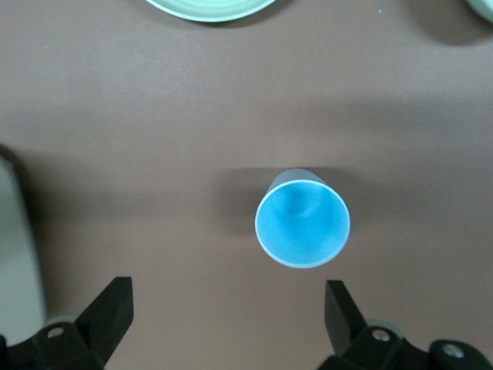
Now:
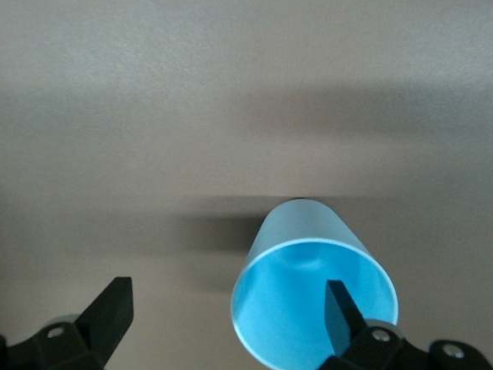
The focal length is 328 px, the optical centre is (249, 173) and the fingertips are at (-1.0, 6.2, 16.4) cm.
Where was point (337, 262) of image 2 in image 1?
[320, 210]
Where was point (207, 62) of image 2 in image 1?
[234, 81]
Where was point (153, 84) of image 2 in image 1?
[199, 95]
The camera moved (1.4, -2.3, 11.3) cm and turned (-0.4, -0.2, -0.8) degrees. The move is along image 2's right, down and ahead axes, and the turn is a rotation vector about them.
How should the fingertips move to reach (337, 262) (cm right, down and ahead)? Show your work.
In image 1: (320, 210)
Lens distortion: small
With the camera's turn undone = (320, 210) rotated by (0.4, 0.2, 0.8) degrees = (321, 209)
Disparity in y = 209 - 262 = -53 px
Pixels from centre = 209 - 173 = 36 px
Depth = (focal length * move down - pixels from centre * move ahead) / disparity = (328 * (-2.3) - 36 * 11.3) / (-53) = (-754.4 - 406.8) / (-53) = -1161.2 / (-53) = 21.9 cm
Right of the camera = (x - centre x) * depth / focal length = (337 - 249) * 21.9 / 328 = 5.9 cm
Down from the camera = (y - centre y) * depth / focal length = (262 - 173) * 21.9 / 328 = 5.9 cm
From the fingertips = (right, down, depth) - fingertips = (5.9, 5.9, 21.9) - (-1.0, 6.2, 16.4) = (6.9, -0.3, 5.5) cm
Would the fingertips close on that exact spot? no
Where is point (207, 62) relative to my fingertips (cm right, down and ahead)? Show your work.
In image 1: (234, 81)
Lens distortion: small
With the camera's turn undone = (234, 81) rotated by (0.4, 0.2, 0.8) degrees = (236, 78)
Disparity in x = 236 - 207 = 29 px
Pixels from centre = 236 - 249 = -13 px
Depth = (focal length * move right - pixels from centre * move ahead) / disparity = (328 * 1.4 - (-13) * 11.3) / 29 = (459.2 - (-146.9)) / 29 = 606.1 / 29 = 20.9 cm
Right of the camera = (x - centre x) * depth / focal length = (207 - 249) * 20.9 / 328 = -2.7 cm
Down from the camera = (y - centre y) * depth / focal length = (62 - 173) * 20.9 / 328 = -7.1 cm
From the fingertips = (right, down, depth) - fingertips = (-2.7, -7.1, 20.9) - (-1.0, 6.2, 16.4) = (-1.7, -13.3, 4.5) cm
Would the fingertips close on that exact spot? no
